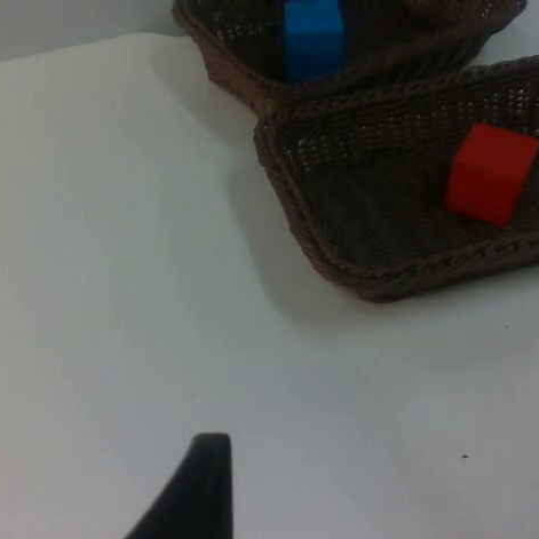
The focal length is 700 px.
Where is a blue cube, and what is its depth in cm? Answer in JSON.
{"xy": [312, 22], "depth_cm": 62.0}
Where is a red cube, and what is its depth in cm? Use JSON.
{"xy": [493, 160], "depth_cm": 50.8}
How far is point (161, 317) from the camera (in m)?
0.503
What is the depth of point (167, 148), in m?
0.625
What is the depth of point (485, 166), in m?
0.506
